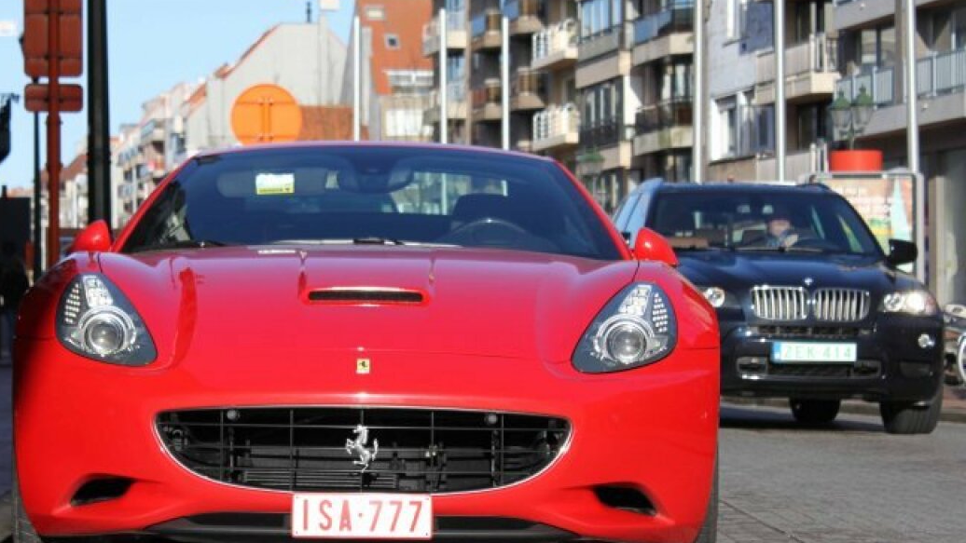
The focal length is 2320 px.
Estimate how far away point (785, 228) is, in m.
16.562
